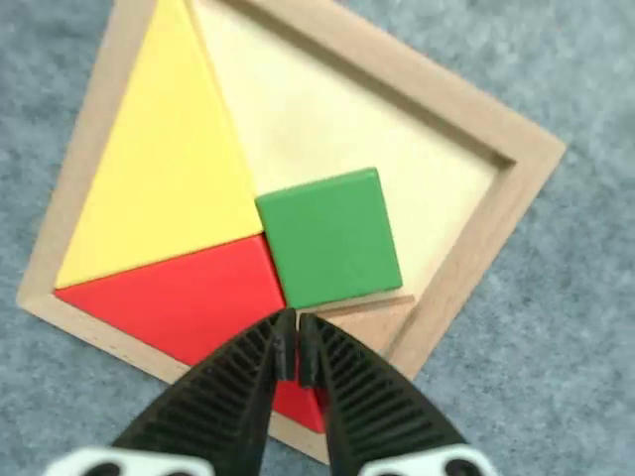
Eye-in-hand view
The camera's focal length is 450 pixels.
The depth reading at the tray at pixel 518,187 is 0.124 metres.
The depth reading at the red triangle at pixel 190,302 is 0.136 metres.
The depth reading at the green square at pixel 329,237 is 0.129 metres.
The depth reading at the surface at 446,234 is 0.134 metres.
